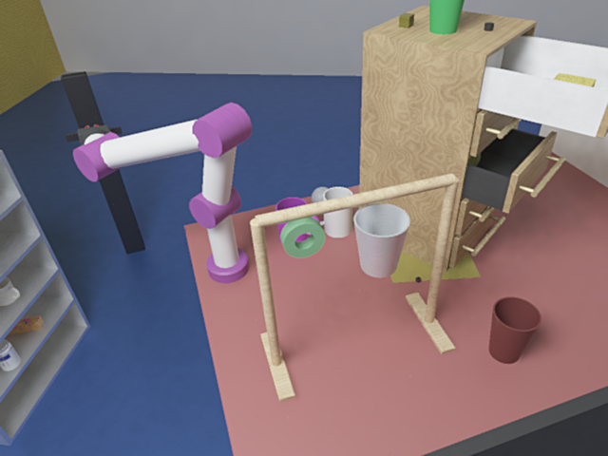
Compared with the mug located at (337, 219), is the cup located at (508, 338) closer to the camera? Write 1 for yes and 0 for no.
1
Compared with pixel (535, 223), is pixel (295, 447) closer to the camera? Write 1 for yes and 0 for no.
1
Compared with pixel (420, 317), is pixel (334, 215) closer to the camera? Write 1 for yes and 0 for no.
0
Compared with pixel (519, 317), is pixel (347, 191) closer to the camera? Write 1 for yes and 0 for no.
0
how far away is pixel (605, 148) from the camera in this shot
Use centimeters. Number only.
133.1
